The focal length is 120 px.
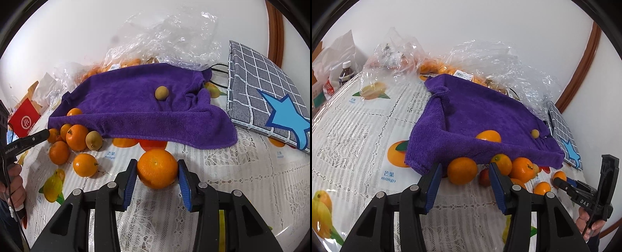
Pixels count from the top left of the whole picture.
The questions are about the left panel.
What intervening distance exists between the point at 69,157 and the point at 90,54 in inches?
20.63

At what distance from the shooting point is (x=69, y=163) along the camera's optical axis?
0.150 meters

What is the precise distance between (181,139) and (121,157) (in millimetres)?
80

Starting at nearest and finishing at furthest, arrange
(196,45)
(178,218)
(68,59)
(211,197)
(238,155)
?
(211,197) < (178,218) < (238,155) < (196,45) < (68,59)

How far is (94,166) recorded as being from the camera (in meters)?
0.127

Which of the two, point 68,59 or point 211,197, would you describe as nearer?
point 211,197

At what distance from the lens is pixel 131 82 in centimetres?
28.6

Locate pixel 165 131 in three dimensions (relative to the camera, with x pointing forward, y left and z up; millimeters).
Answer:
(145, -10, 1)

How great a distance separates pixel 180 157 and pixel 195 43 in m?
0.281

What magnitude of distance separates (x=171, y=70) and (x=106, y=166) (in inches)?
9.82

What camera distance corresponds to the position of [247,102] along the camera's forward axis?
15.3 cm

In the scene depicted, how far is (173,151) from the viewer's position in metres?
0.144

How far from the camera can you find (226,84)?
0.234 m

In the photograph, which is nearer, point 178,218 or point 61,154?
point 178,218

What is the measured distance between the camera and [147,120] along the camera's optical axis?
0.141 m

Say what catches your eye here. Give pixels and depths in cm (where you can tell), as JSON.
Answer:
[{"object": "purple towel", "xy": [139, 105], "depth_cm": 21.1}, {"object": "small greenish fruit", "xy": [162, 93], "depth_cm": 19.7}, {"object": "red box", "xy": [24, 119]}, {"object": "kiwi-like fruit", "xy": [94, 140], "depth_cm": 15.0}, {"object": "blue star", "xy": [286, 114]}]

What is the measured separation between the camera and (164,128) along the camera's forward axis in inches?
5.61

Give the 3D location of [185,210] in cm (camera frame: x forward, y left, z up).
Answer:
(9.5, -2.7, -7.6)
